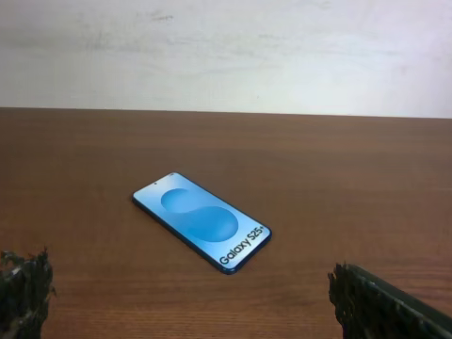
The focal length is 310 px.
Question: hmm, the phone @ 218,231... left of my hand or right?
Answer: Right.

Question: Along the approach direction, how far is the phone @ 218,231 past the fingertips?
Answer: 7.6 in.

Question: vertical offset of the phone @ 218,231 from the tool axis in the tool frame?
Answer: Down 5.1 in.

